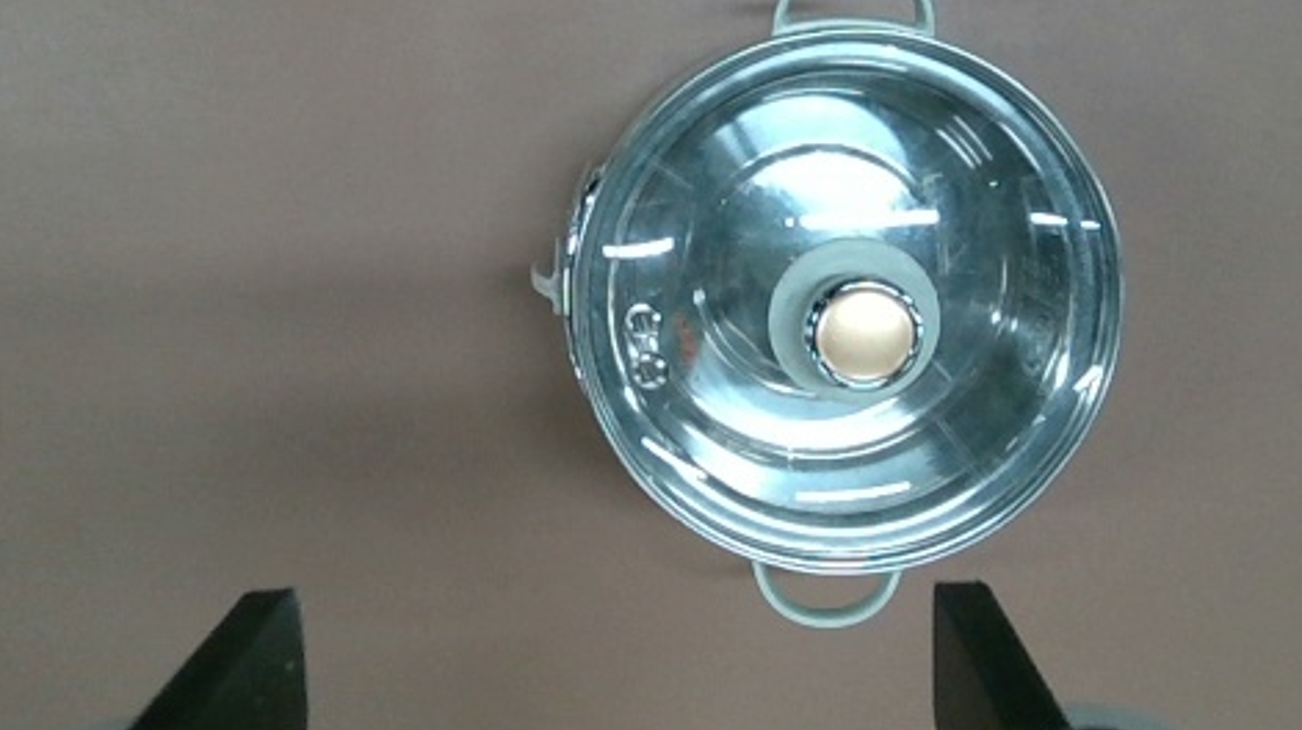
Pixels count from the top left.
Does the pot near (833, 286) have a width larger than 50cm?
No
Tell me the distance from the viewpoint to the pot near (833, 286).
42.0cm
